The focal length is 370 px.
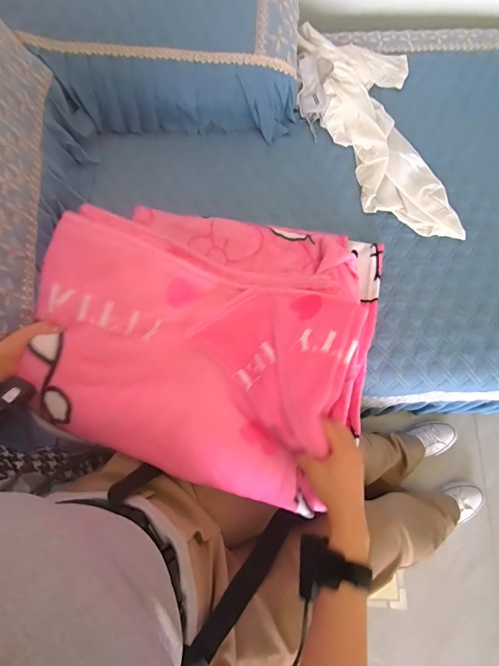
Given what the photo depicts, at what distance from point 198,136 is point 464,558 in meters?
1.30

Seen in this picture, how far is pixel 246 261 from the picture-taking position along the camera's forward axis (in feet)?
2.45

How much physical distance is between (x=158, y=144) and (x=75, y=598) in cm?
92.6

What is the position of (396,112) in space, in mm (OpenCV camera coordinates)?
(359, -539, 902)

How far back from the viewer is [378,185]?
820 millimetres

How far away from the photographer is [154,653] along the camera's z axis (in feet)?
0.76

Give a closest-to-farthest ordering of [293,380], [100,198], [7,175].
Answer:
[293,380] → [7,175] → [100,198]

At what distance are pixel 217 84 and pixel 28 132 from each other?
407 mm

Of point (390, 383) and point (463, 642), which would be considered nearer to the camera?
point (390, 383)

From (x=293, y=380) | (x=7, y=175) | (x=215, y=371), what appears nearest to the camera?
(x=293, y=380)

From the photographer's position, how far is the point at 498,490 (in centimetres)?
104.2

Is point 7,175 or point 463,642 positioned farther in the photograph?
point 463,642

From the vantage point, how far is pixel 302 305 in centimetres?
60.7

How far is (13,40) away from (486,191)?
3.434 feet

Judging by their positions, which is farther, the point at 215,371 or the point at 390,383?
the point at 390,383

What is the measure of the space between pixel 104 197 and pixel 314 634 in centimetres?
87.2

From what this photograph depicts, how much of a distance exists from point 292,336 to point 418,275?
391mm

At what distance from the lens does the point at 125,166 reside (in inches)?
34.93

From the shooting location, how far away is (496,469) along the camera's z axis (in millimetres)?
1072

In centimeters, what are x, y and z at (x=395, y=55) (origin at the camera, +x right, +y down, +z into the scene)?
(38.0, -72.0, 95.7)

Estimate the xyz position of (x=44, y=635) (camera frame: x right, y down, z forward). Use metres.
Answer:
(-0.107, 0.158, 0.193)

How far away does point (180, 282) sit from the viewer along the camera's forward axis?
23.56 inches

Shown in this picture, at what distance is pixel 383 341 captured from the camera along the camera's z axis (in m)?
0.73
